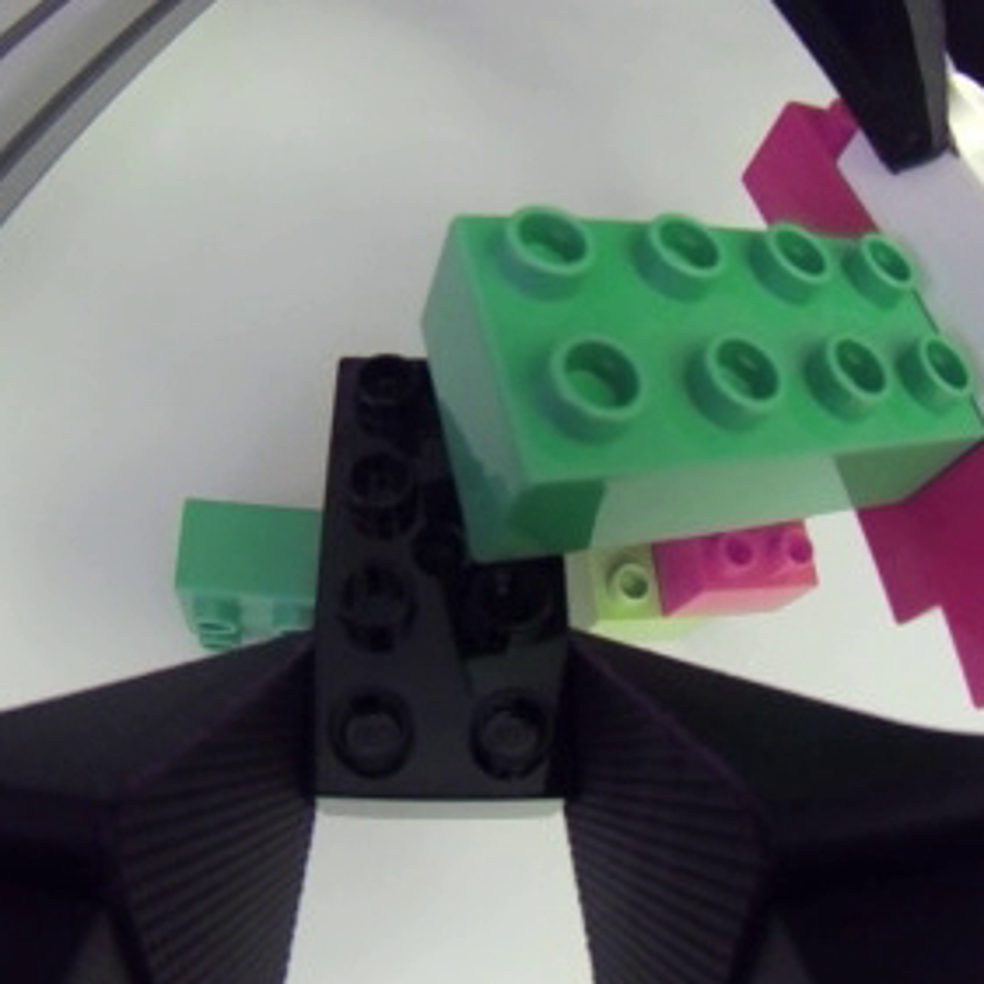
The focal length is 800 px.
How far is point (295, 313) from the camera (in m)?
0.213
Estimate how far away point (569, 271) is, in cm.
7.4
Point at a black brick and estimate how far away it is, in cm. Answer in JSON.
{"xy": [407, 495], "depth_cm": 10.2}
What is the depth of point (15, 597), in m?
0.159
